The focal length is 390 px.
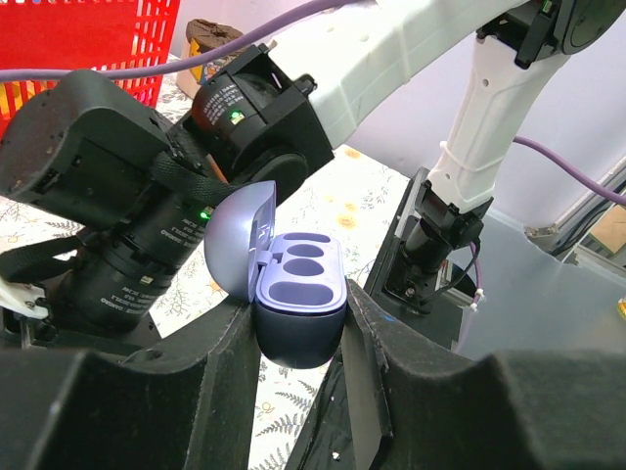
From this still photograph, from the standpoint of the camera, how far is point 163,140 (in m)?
0.19

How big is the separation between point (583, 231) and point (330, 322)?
77.9 centimetres

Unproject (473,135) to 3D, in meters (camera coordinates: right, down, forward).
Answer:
(0.167, -0.102, 0.378)

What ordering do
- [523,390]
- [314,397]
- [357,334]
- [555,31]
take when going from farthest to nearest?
1. [314,397]
2. [555,31]
3. [357,334]
4. [523,390]

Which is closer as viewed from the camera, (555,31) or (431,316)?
(555,31)

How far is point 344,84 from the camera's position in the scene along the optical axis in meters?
0.21

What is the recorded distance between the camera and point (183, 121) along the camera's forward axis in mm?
242

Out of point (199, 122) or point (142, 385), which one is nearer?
point (142, 385)

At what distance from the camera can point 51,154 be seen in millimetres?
161

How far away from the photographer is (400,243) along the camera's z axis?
1.909 feet

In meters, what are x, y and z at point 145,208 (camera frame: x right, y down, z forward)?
(-0.090, -0.017, 0.215)

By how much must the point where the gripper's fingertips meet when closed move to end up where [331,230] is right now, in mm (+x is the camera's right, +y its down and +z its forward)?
(39, -30, 417)

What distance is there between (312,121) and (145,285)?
0.14 meters

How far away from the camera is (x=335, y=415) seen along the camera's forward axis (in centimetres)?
37.1

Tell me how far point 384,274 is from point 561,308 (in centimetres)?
32.5

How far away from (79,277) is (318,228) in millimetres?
369

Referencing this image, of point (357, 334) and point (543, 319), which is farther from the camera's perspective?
point (543, 319)

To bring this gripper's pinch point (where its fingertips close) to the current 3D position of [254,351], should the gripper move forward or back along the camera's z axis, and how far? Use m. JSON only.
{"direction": "back", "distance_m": 0.028}

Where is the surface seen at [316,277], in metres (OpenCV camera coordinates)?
(0.003, 0.012, 0.118)

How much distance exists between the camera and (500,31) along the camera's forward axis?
307mm

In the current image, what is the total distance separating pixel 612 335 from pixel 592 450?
759 mm

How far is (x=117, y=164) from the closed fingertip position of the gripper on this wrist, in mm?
110

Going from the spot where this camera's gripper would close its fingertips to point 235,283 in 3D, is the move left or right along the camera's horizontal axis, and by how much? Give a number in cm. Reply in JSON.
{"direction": "left", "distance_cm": 1.8}

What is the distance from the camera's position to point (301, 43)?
0.726ft

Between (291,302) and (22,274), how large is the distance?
18.8cm

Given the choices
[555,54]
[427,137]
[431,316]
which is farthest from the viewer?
[427,137]

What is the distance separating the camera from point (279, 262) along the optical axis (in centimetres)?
13.2
